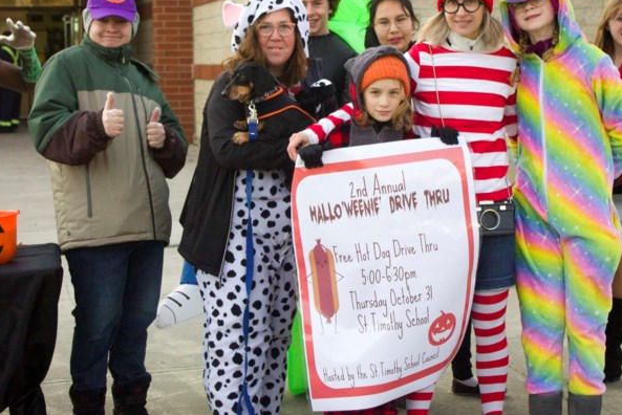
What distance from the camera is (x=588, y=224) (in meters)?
4.45

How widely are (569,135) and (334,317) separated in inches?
44.6

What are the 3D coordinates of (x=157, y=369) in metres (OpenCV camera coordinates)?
(-0.80, 0.85, 6.10)

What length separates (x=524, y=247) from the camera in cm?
457

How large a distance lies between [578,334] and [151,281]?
5.75ft

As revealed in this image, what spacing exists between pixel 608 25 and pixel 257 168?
217 centimetres

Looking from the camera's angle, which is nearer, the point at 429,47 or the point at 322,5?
the point at 429,47

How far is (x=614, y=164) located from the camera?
461cm

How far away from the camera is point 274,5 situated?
4.36 m

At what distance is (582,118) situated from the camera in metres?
4.44

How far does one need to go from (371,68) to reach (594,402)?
1.59m

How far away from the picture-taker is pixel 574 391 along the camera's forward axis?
15.1 ft

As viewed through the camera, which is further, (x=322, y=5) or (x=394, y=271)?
(x=322, y=5)

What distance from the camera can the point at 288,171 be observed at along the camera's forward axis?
4.47m

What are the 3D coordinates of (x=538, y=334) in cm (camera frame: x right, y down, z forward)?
(89, 50, 459)

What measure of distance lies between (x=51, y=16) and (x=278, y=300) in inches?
681

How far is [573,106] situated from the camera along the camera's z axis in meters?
4.44

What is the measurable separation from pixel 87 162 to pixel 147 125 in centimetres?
29

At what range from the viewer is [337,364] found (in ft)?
14.0

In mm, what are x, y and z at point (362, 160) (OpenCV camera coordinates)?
(187, -170, 4259)

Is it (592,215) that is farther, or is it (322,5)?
(322,5)
